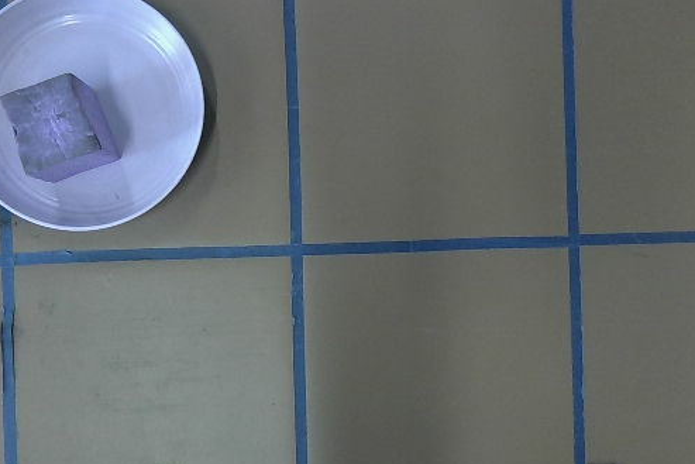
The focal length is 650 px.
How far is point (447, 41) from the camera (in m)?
0.56
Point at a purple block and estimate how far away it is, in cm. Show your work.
Location: (57, 116)
Edge pixels: (44, 82), (75, 174)
Size in the image = √((75 − 44)² + (174 − 82)²) = 97 px
Actual size ≈ 7.2 cm
Distance = focal length × actual size ÷ size in the image = 650 × 7.2 ÷ 97 = 48.2 cm
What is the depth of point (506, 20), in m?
0.56
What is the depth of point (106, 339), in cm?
54.5
